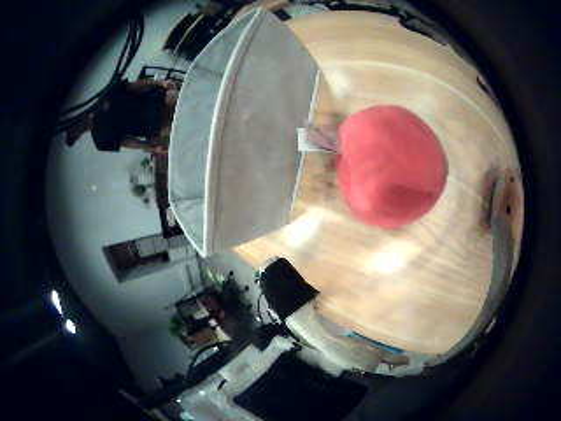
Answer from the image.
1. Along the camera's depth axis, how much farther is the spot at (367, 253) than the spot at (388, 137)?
approx. 9.8 centimetres
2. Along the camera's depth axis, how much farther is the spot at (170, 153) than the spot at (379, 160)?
approx. 14.2 centimetres
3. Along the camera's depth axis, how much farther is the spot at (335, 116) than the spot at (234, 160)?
approx. 5.3 centimetres
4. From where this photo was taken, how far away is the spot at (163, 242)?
approx. 207.2 centimetres
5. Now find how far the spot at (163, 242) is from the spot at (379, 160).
approx. 319.2 centimetres
